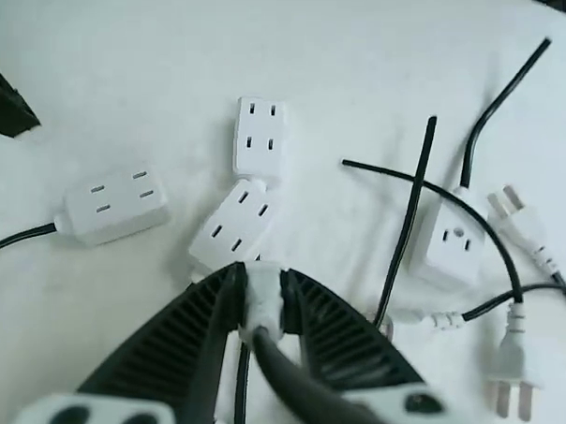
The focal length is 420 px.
Along the viewing direction, how far away is the three-hole socket at 455,239 (inches)? Answer in JSON. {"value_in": 8.7}
Camera distance of the white plug at 261,305 (inches)? Answer in JSON. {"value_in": 4.5}
Depth to pixel 321,234, please. I need it in inches. Answer in JSON. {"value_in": 9.2}
Pixel 547,387 — depth (inches)? Answer in JSON. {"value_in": 8.4}
What is the distance between the camera and pixel 373,238 (inches)? Answer in JSON. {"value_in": 9.3}
Does pixel 260,226 lie farther from the camera than pixel 337,333? Answer in JSON. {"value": true}
How far does pixel 247,403 lie from the point of view of this shot (inches)? Answer in JSON. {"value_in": 7.7}
depth from camera for pixel 144,286
I need it in inches. Answer in JSON. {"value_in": 8.4}
